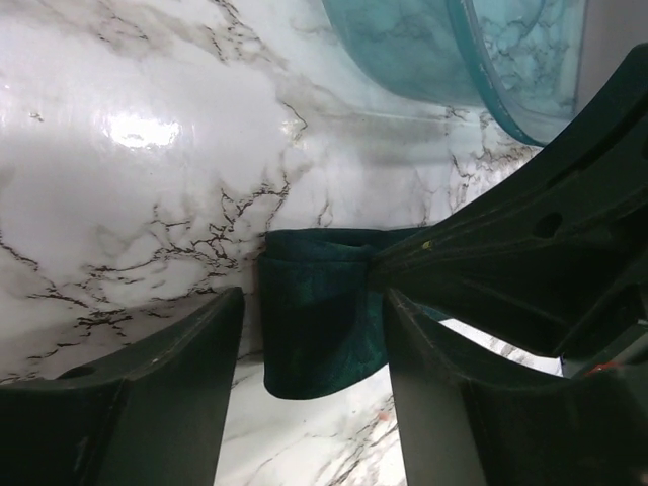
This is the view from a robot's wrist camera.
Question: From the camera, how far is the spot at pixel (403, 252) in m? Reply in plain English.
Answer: Its depth is about 0.160 m.

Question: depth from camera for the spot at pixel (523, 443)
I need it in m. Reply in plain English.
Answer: About 0.049 m.

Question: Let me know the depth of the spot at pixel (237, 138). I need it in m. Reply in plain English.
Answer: About 0.145 m.

